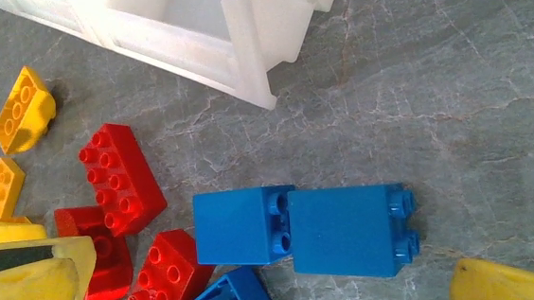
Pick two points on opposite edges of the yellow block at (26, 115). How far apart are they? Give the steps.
Real span ≈ 3.9 cm
Opposite edges: (5, 104), (47, 126)
Span in pixels = sqrt((47 - 5)^2 + (126 - 104)^2) = 47 px
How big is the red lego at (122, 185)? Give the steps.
Real span ≈ 6.6 cm
Opposite edges: (96, 132), (142, 227)
Span in pixels = sqrt((142 - 96)^2 + (227 - 132)^2) = 106 px
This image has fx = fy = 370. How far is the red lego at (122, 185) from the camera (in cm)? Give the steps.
Depth = focal length * real span / span in pixels = 370 * 6.6 / 106 = 23.0 cm
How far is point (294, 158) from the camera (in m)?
0.182
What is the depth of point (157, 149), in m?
0.231
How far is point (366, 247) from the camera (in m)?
0.130
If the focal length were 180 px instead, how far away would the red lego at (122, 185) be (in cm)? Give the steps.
Depth = focal length * real span / span in pixels = 180 * 6.6 / 106 = 11.2 cm
